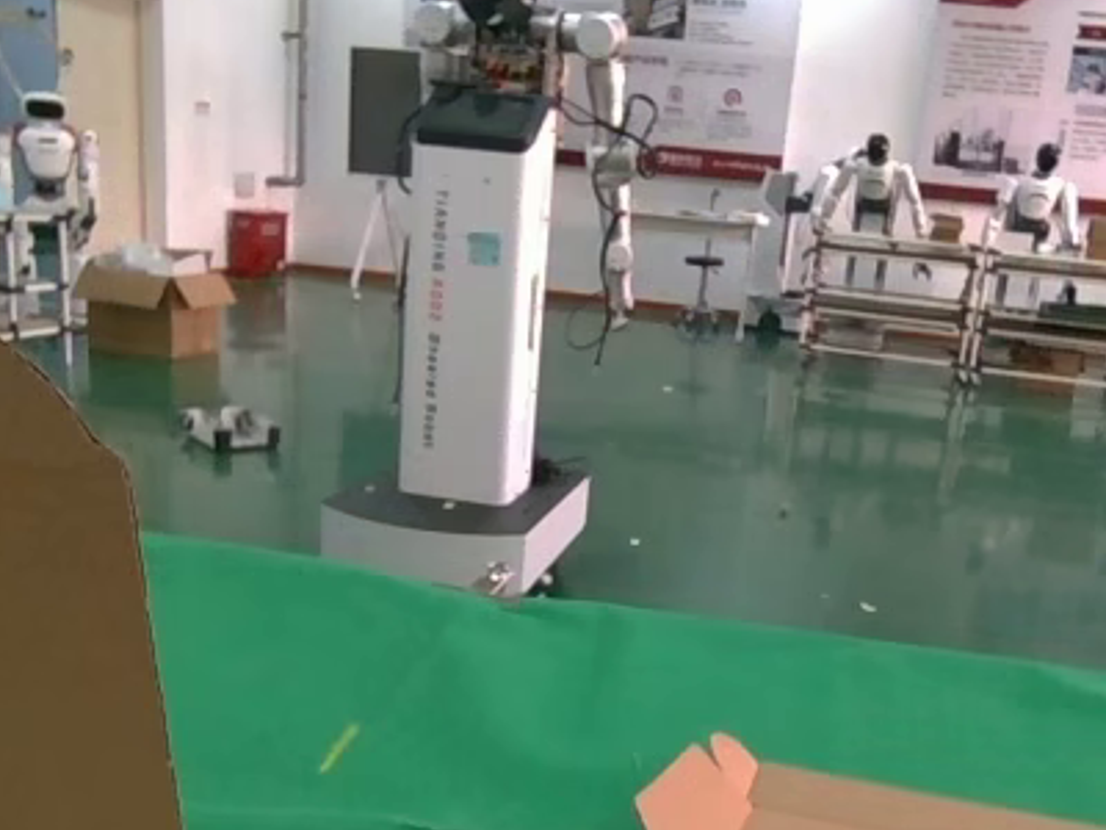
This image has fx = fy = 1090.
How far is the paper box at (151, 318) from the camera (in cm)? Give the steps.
True span ≈ 35.4 cm
Endpoints: (148, 354), (156, 274)
Span in the image = √((156 - 148)² + (354 - 274)²) = 80 px
Depth = focal length × true span / span in the image = 1090 × 35.4 / 80 = 482.3 cm
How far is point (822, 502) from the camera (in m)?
3.82
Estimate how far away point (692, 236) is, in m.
6.54
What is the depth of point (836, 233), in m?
6.25
